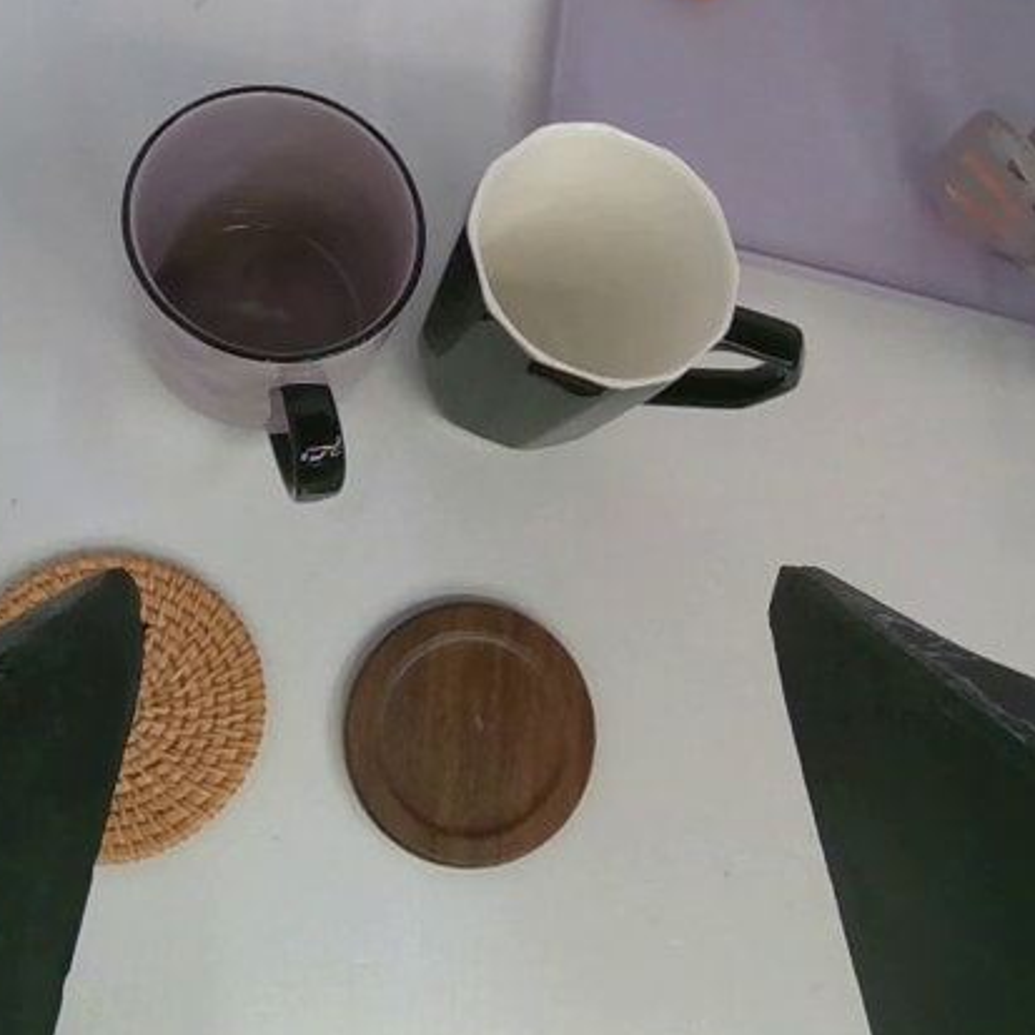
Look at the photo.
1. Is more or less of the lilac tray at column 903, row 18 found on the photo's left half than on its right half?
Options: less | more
less
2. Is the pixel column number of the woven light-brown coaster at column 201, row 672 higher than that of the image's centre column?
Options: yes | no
no
